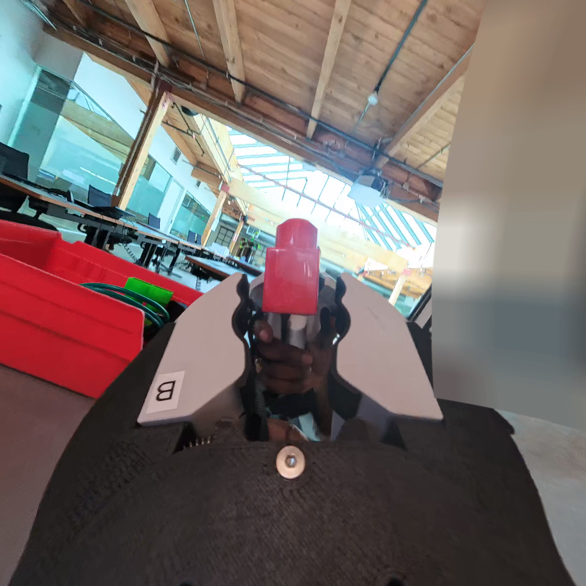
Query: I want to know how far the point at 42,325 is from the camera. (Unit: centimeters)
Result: The point at 42,325 sits about 22.4 cm away.
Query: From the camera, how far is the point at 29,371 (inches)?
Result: Looks like 9.1 in.
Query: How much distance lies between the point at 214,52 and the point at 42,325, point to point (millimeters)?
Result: 4801 mm or so.
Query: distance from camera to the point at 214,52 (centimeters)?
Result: The depth is 347.3 cm.
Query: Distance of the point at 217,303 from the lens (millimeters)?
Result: Its depth is about 101 mm.
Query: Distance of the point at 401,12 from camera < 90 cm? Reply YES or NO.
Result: NO
